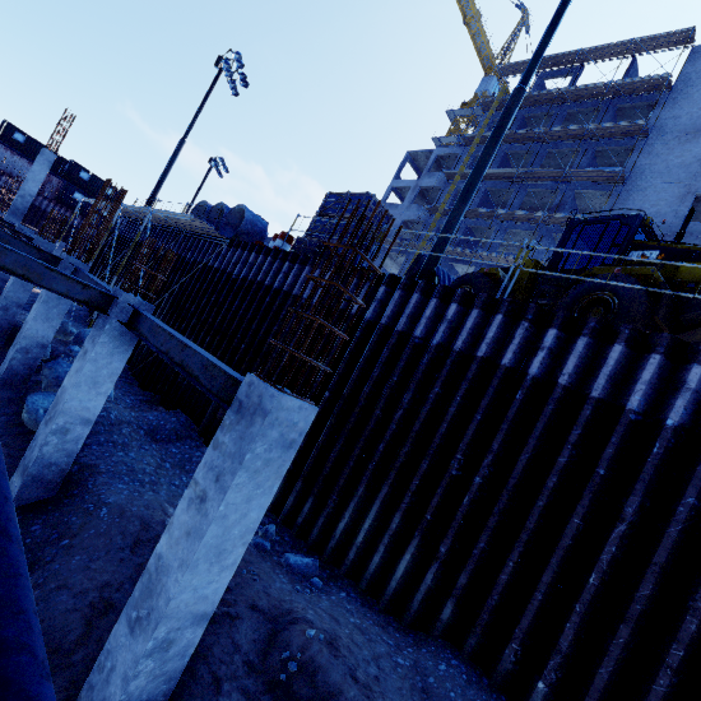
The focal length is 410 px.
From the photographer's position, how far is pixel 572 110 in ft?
123

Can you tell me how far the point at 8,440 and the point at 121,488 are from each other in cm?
322

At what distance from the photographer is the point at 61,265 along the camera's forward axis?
1070 cm

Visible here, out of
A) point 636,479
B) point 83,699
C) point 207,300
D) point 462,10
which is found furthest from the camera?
point 462,10

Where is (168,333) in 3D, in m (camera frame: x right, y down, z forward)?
(-2.84, -0.26, 6.34)

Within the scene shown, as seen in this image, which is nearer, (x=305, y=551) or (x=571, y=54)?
(x=305, y=551)

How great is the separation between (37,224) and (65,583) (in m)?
47.4

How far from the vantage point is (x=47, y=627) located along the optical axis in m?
5.06

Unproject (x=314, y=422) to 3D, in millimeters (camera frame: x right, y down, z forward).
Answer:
(-862, 1710, 9493)

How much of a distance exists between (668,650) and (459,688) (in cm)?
261

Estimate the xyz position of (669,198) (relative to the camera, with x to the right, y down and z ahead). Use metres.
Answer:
(22.54, -10.68, 29.78)

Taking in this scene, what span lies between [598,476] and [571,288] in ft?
17.0

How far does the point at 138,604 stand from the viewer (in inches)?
158

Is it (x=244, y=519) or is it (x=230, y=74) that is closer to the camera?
(x=244, y=519)

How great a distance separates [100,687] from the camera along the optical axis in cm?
389

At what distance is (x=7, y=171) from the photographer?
4032 cm

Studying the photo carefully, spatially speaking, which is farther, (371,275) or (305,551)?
(371,275)

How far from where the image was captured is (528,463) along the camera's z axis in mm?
6541

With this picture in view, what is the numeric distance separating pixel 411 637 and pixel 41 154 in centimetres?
2684

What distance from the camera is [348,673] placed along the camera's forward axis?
16.3 ft

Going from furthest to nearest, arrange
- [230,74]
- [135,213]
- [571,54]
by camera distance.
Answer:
[571,54] → [230,74] → [135,213]

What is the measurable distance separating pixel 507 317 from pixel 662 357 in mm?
2440

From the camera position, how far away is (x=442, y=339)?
8349mm
